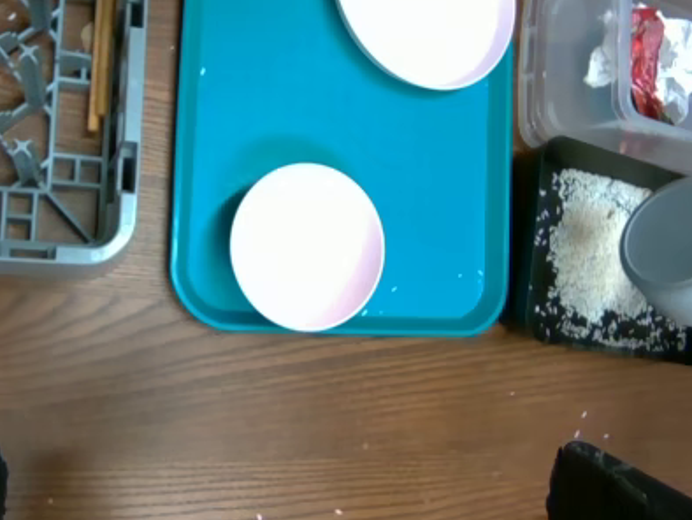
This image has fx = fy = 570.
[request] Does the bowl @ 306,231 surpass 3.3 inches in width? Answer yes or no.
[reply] yes
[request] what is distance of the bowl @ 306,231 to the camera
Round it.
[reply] 17 inches
